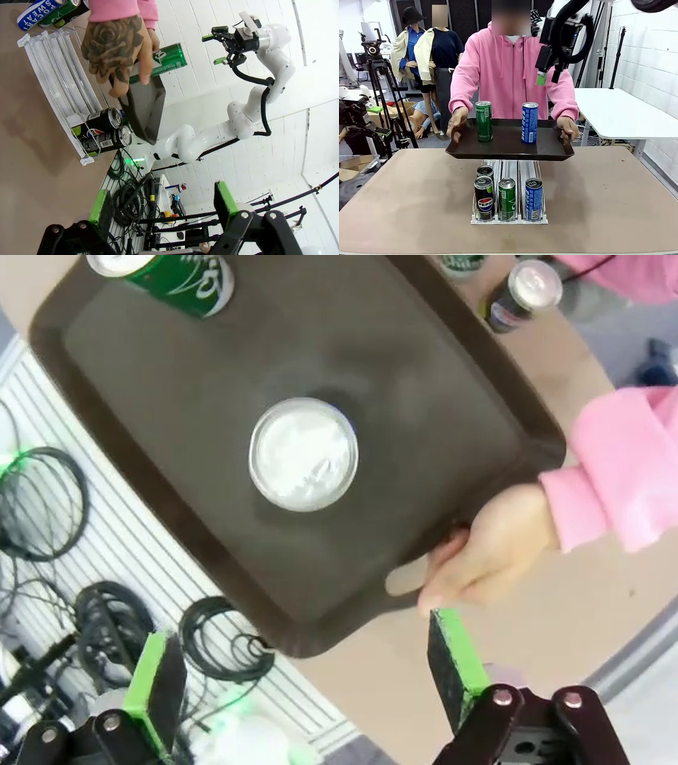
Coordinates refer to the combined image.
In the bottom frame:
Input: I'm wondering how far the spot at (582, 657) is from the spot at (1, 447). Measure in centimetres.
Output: 109.8cm
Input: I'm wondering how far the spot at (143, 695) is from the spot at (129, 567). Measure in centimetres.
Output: 73.6cm
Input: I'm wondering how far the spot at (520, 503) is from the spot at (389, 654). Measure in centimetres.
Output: 37.4cm
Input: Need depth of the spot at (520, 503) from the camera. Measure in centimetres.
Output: 29.0cm
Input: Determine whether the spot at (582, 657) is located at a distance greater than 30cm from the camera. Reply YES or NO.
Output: YES
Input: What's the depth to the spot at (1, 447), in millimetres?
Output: 681mm
